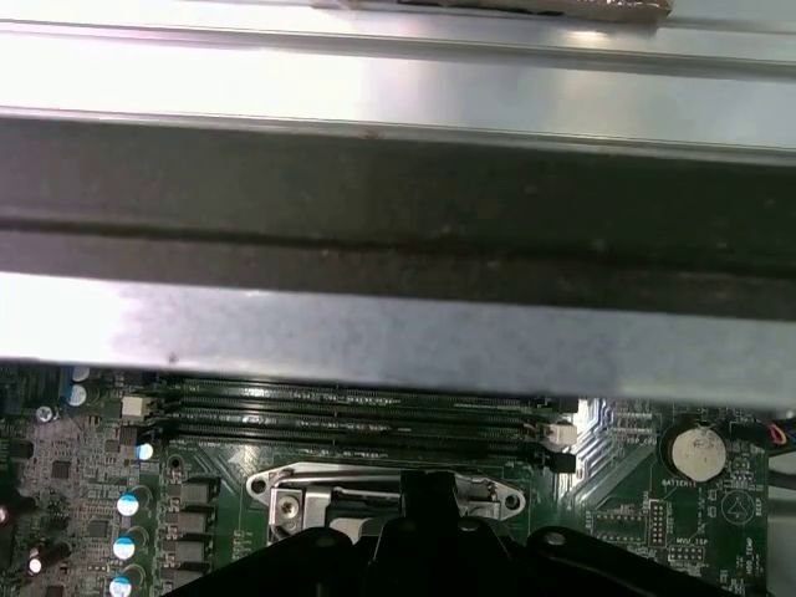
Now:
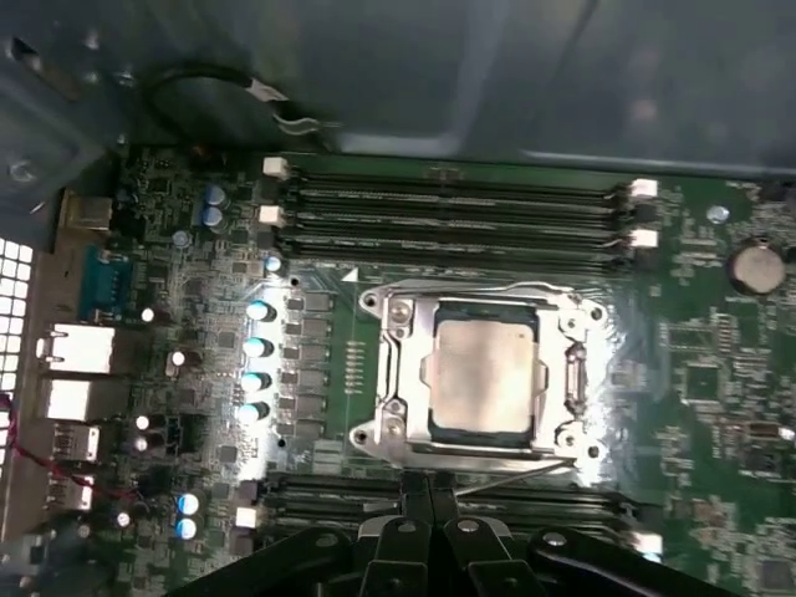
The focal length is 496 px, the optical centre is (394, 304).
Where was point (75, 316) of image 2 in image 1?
out of view
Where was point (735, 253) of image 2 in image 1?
[673, 431]
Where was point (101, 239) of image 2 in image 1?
out of view
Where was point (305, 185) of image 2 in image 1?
hidden
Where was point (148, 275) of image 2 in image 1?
[10, 454]
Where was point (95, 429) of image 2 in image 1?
out of view
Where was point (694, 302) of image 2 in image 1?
[625, 487]
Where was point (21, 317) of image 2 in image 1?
out of view
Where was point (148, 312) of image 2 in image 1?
[0, 512]
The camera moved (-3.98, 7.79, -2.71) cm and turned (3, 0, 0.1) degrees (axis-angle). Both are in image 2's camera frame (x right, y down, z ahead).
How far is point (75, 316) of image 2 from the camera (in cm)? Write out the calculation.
Same point in image 1: out of view, so can't triangulate
Depth by eye ≈ 18.9 cm
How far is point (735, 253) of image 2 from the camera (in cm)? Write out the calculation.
Same point in image 1: (673, 431)
Lens distortion: small
Corrected for the turn = (673, 431) rotated by (-3, 0, -0.1) degrees = (677, 459)
Disparity in y = 459 − 253 = 206 px
Pixels from centre = 459 − 304 = 155 px
Depth = (focal length × move down − pixels from centre × move ahead) ÷ disparity = (496 × 7.79 − 155 × (-2.71)) ÷ 206 = (3863.84 − (-420.05)) ÷ 206 = 4283.89 ÷ 206 = 20.8 cm
